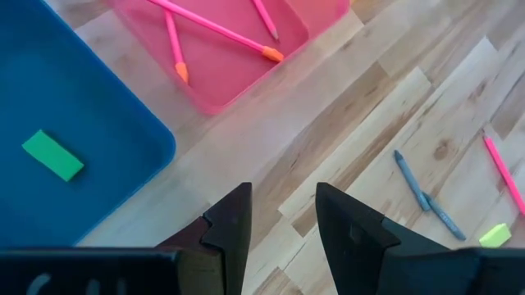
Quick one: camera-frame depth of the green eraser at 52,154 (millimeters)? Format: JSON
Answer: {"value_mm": 230}
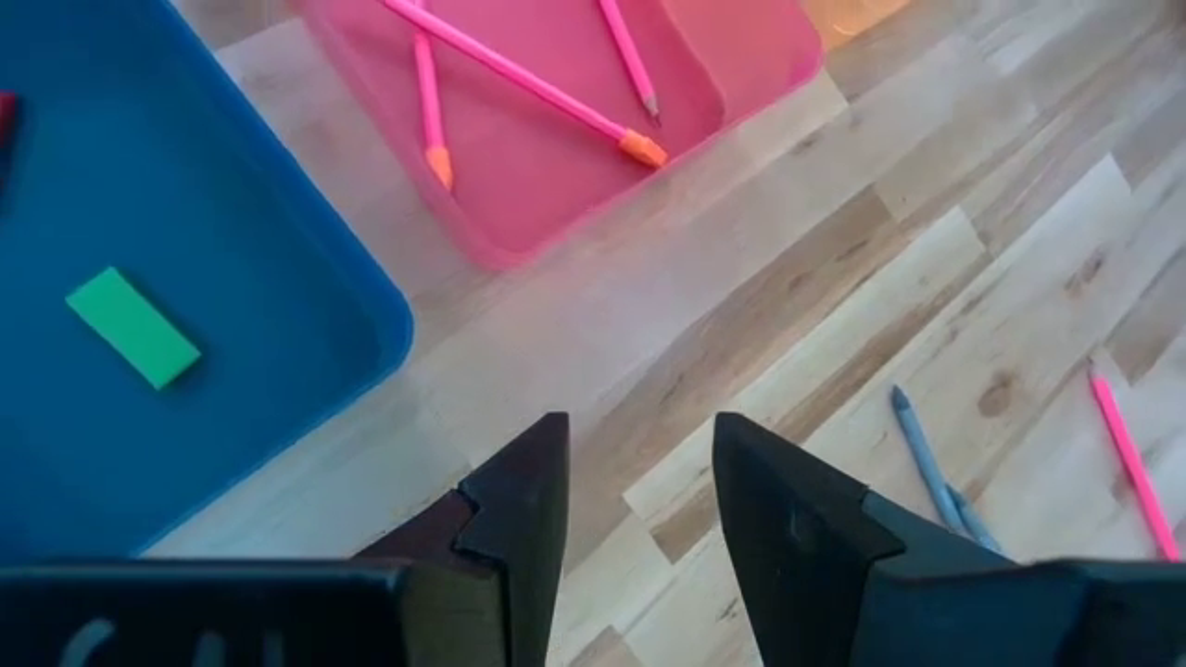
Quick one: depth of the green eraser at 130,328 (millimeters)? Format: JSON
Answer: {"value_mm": 231}
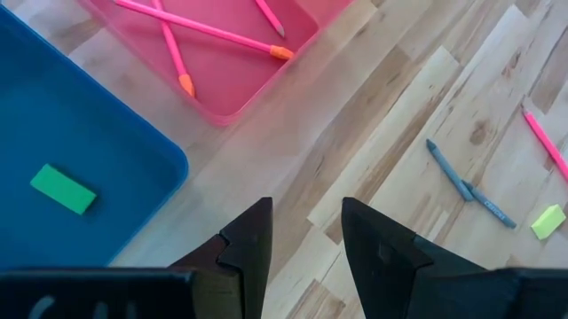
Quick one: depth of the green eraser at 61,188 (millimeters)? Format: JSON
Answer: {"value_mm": 236}
